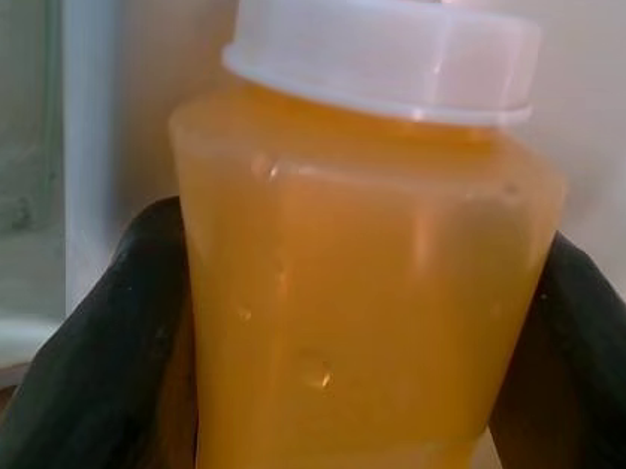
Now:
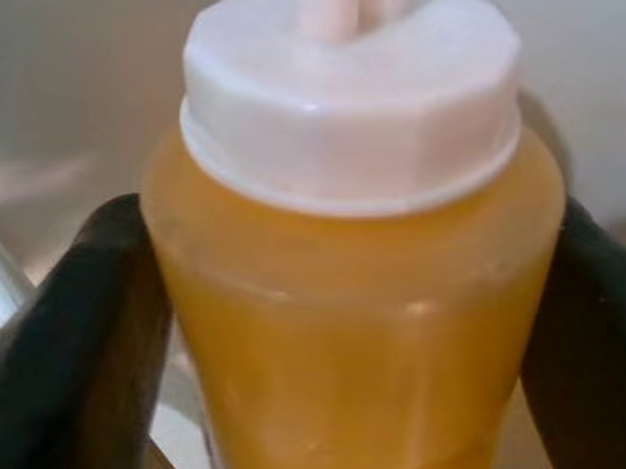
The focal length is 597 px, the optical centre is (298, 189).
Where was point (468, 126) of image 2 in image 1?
moved
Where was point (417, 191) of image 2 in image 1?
moved
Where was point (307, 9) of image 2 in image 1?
moved
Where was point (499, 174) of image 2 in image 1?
moved
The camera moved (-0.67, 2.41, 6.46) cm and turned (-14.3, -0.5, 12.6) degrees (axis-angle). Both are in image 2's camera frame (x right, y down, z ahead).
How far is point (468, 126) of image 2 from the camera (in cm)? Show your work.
In image 1: it moved, so can't triangulate
Estimated depth ≈ 6.1 cm
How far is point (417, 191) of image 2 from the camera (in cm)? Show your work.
In image 1: it moved, so can't triangulate
Estimated depth ≈ 6.1 cm
